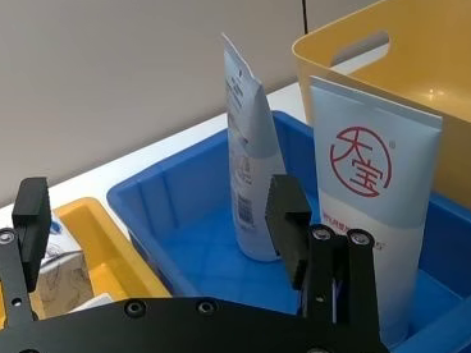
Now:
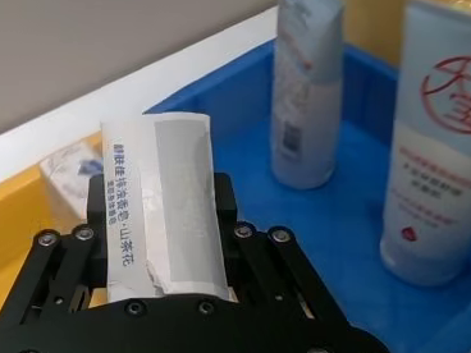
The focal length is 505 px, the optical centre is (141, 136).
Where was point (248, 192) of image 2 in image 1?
[214, 264]
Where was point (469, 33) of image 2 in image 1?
[354, 106]
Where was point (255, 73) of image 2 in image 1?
[223, 152]
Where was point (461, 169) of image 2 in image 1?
[371, 231]
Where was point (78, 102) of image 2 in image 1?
[71, 180]
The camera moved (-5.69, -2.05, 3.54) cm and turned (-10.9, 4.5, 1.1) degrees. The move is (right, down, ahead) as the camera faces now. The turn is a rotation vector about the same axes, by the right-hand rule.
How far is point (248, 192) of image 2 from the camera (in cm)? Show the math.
Same point in image 1: (214, 264)
Lens distortion: small
With the camera's turn undone = (214, 264) rotated by (10.9, -4.5, -1.1) degrees = (174, 164)
Disparity in x = 174 - 248 = -74 px
Pixels from centre = 174 - 141 = 33 px
Depth = (focal length * move right - pixels from centre * move ahead) / disparity = (505 * (-5.69) - 33 * 3.54) / (-74) = (-2873.45 - 116.82) / (-74) = -2990.27 / (-74) = 40.4 cm
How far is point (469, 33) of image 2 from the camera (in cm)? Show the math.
Same point in image 1: (354, 106)
Lens distortion: small
With the camera's turn undone = (354, 106) rotated by (10.9, -4.5, -1.1) degrees = (313, 6)
Disparity in x = 313 - 469 = -156 px
Pixels from centre = 313 - 141 = 172 px
Depth = (focal length * move right - pixels from centre * move ahead) / disparity = (505 * (-5.69) - 172 * 3.54) / (-156) = (-2873.45 - 608.88) / (-156) = -3482.33 / (-156) = 22.3 cm
